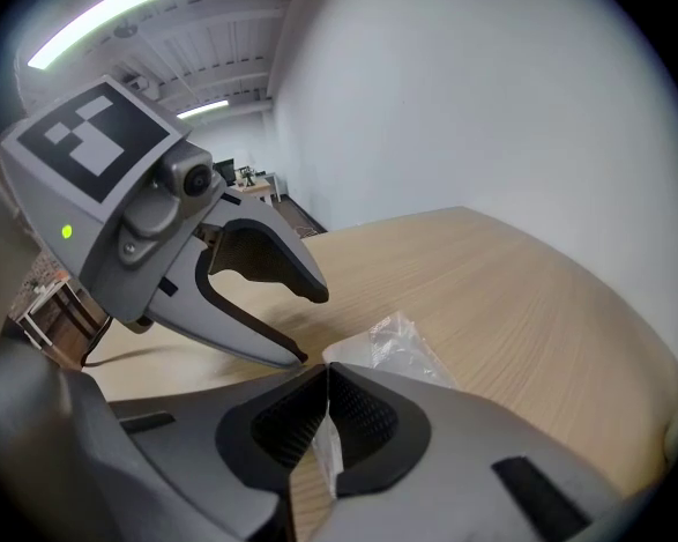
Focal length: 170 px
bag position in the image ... (x=401, y=346)
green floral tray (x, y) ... not in this picture
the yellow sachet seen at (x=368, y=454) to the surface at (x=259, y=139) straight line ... no yellow sachet in view
